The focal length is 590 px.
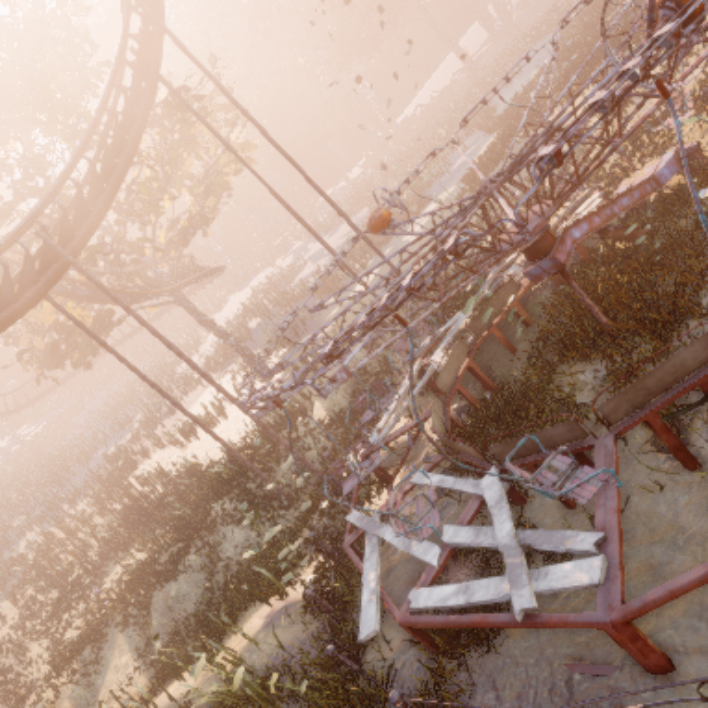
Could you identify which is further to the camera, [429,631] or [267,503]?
[267,503]

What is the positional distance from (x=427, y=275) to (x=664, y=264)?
10.6 meters

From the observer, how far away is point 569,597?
721cm

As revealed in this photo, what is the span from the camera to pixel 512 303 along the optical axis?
13.3 meters

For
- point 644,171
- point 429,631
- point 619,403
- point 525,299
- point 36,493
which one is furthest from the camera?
point 36,493

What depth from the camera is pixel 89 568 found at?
85.5ft

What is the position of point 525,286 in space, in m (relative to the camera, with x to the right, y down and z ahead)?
(3.77, -1.38, 13.46)

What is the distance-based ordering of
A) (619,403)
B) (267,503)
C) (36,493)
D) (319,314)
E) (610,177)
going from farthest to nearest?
(36,493)
(319,314)
(267,503)
(610,177)
(619,403)

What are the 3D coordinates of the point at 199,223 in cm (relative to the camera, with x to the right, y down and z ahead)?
(-824, -664, 3279)

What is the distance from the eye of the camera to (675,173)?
12.4 m

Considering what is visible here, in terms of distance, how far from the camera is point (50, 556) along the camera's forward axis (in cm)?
3037

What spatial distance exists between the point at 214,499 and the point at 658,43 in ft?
58.5

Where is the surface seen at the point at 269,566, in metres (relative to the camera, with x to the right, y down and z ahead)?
(-2.10, 5.31, 14.05)

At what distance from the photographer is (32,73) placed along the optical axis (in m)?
24.4

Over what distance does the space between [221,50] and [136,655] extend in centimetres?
5199

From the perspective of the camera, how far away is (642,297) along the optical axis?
10.4m

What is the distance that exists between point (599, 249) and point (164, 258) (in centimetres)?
2441

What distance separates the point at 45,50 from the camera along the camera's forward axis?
26.8 metres

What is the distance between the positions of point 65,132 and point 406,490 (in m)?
25.5

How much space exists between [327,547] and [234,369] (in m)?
25.8

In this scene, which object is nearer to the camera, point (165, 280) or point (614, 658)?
point (614, 658)

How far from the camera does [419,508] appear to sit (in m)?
8.07

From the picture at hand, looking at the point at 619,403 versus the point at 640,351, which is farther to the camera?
the point at 640,351
